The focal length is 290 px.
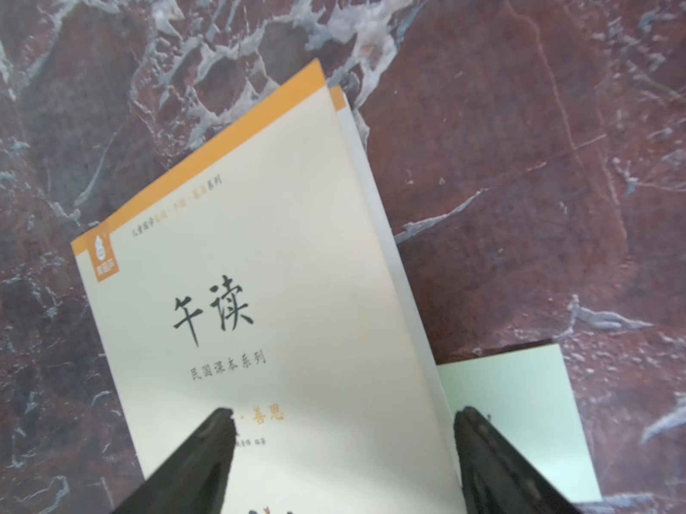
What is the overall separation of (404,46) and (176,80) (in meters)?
0.10

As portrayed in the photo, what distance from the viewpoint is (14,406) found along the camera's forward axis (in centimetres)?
18.2

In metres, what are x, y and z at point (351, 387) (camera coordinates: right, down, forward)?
(0.003, 0.047, 0.111)

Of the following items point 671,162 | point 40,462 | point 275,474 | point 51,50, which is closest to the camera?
point 671,162

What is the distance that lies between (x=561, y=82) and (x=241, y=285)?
5.31 inches

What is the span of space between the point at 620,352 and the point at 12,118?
30.8cm

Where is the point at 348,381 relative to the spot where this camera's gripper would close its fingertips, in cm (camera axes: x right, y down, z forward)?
(0.2, -0.5, 1.6)

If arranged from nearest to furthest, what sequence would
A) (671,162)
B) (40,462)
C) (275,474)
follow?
(671,162) → (275,474) → (40,462)

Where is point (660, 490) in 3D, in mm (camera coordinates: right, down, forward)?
(105, 72, 95)

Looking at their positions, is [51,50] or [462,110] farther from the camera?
[51,50]

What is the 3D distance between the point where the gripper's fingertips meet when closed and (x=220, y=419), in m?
0.04

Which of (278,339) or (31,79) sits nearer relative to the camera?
(278,339)

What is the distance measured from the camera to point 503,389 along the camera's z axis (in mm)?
106

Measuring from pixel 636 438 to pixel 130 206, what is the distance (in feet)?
0.74

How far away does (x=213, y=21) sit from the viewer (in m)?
0.13

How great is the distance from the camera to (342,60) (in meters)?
0.11

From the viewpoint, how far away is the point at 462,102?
0.10 meters

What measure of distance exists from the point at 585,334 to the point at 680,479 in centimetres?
5.1

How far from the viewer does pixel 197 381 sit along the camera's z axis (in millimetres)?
134

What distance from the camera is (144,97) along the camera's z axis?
0.14 metres

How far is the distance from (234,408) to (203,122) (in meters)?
0.12

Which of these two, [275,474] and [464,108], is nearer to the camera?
[464,108]

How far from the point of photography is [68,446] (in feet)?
0.56

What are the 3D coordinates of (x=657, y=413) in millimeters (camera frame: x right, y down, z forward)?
(103, 48, 94)

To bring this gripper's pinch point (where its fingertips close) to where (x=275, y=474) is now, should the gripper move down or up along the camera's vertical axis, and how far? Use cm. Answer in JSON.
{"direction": "down", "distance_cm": 3.8}

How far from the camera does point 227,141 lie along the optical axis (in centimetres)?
12.4

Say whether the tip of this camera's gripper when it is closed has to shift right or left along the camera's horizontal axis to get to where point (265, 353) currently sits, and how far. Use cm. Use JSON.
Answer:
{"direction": "left", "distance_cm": 3.3}
